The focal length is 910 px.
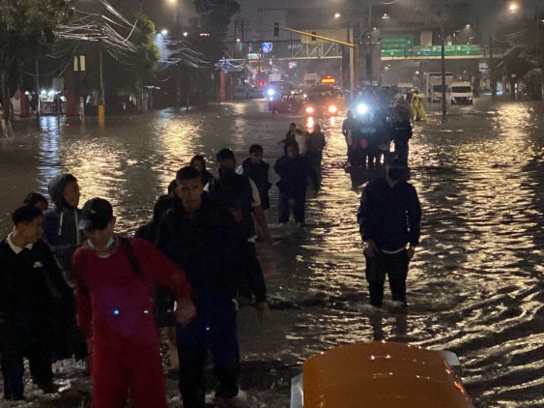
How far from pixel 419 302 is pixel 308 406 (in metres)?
5.85

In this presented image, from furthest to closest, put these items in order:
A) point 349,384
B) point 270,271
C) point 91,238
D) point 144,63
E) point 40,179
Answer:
point 144,63 > point 40,179 > point 270,271 > point 91,238 > point 349,384

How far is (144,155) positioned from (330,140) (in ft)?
26.9

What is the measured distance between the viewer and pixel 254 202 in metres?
8.34

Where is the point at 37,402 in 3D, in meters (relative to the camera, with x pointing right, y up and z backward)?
(-1.61, -1.36, -6.23)

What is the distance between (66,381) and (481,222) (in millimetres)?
8369

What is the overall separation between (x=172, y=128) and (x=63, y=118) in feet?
76.2

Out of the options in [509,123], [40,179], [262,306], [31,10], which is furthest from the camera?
[509,123]

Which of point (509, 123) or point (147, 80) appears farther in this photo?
point (147, 80)

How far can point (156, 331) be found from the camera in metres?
4.97

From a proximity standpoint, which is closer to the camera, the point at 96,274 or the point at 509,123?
the point at 96,274

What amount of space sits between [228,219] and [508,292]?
4589 millimetres

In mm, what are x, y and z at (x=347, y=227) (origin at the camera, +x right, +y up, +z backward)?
(1105, -347, -13468)

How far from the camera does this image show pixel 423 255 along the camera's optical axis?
11.3 meters

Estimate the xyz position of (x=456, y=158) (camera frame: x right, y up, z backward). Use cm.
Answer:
(491, 122, -2454)

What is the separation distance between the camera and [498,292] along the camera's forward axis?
9295mm

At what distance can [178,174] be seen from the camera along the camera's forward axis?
18.1 feet

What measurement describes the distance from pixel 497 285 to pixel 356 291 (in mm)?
1488

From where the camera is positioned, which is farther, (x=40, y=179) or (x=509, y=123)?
(x=509, y=123)

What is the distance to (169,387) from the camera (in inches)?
259

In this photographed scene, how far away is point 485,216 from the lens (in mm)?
14262

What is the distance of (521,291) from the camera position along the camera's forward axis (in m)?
9.29

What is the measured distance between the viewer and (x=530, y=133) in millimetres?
33309
